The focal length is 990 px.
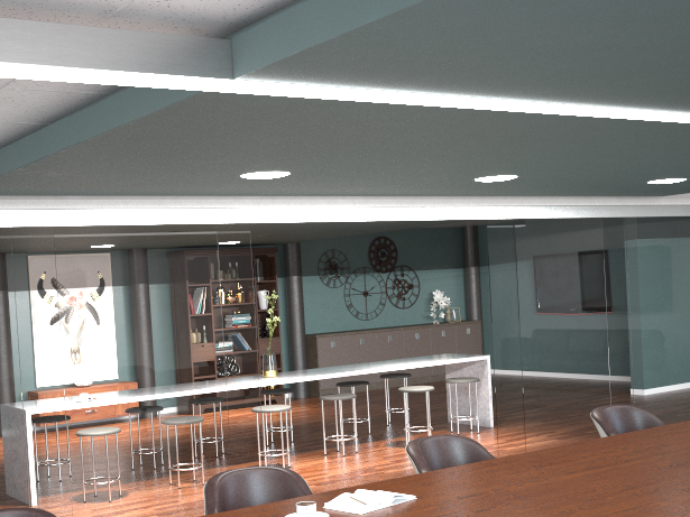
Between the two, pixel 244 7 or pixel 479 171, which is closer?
pixel 244 7

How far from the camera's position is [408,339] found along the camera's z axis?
1395cm

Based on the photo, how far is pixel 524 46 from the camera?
256 centimetres

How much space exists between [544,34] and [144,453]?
3992 mm

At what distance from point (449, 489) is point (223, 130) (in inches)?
59.6

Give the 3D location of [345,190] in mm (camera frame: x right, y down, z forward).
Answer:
(-2, -411, 6064)

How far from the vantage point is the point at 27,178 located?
4530mm

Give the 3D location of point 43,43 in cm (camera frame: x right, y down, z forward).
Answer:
(-73, -52, 240)

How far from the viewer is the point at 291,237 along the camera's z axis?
445 inches

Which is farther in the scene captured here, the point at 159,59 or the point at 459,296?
the point at 459,296

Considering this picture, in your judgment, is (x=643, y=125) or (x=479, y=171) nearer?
(x=643, y=125)

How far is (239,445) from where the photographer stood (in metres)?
6.07

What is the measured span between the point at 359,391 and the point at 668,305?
5609 millimetres

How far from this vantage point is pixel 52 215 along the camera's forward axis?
17.8 feet

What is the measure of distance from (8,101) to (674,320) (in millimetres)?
6559

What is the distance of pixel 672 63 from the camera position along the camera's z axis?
2.91 m

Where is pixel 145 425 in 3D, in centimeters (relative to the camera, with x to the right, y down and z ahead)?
(-116, 97, 570)

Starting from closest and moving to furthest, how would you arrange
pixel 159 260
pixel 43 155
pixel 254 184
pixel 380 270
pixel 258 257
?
pixel 43 155 → pixel 254 184 → pixel 159 260 → pixel 258 257 → pixel 380 270

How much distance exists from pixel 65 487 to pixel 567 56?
387 centimetres

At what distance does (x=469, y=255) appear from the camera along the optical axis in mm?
14995

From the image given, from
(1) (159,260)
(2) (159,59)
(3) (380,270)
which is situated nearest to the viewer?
(2) (159,59)

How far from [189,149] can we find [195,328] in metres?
2.17

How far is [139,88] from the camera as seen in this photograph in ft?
10.4
